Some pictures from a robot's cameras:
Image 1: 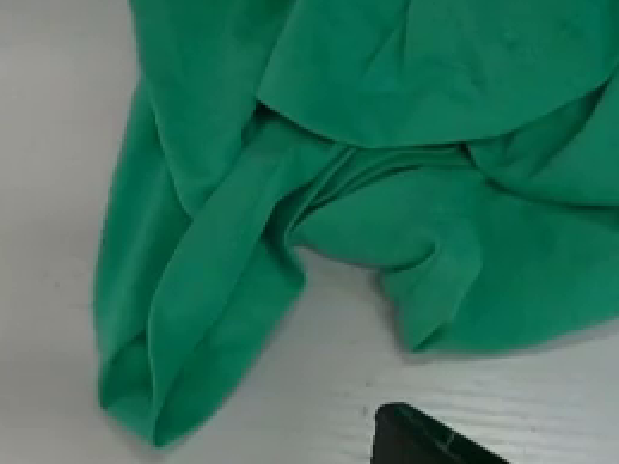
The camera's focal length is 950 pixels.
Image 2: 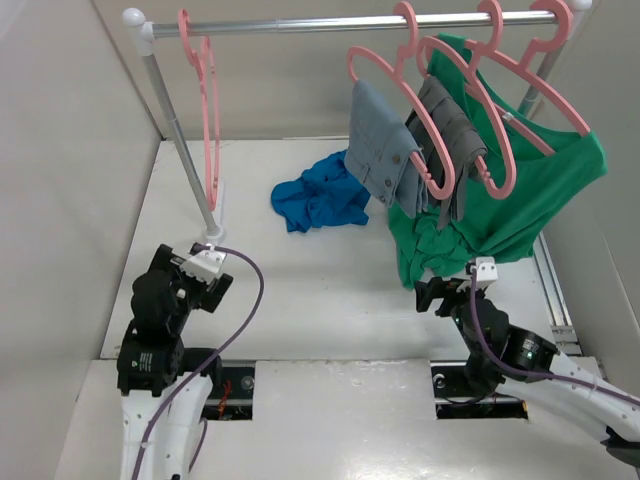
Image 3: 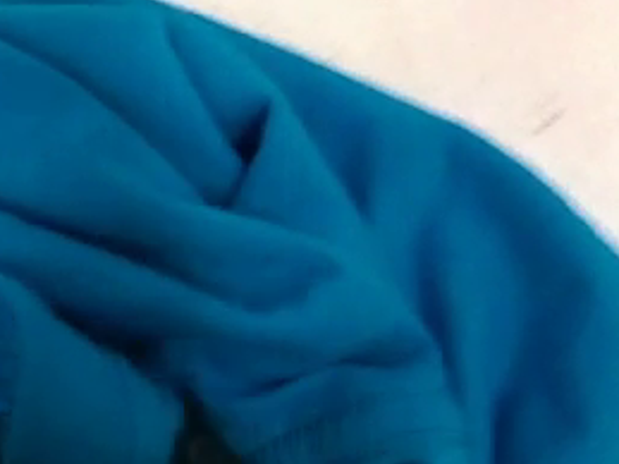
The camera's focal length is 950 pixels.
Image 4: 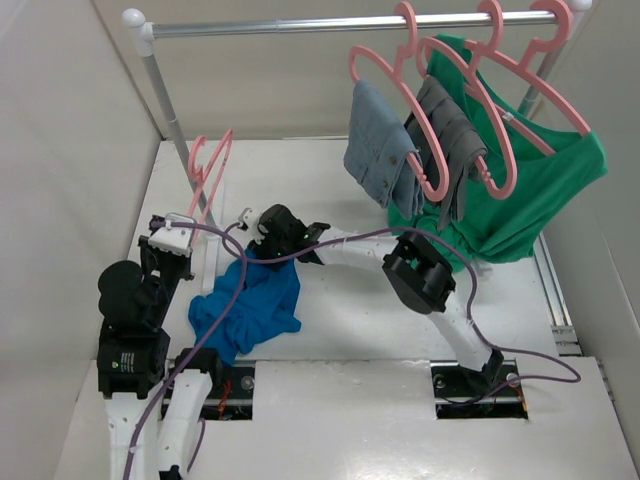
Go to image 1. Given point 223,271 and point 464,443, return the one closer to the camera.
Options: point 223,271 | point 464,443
point 464,443
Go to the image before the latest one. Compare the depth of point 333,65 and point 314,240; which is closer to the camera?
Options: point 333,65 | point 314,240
point 314,240
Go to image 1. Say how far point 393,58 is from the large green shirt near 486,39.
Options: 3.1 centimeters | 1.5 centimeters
3.1 centimeters
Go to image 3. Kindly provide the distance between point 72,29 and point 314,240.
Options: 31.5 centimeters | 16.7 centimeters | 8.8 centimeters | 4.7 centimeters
4.7 centimeters
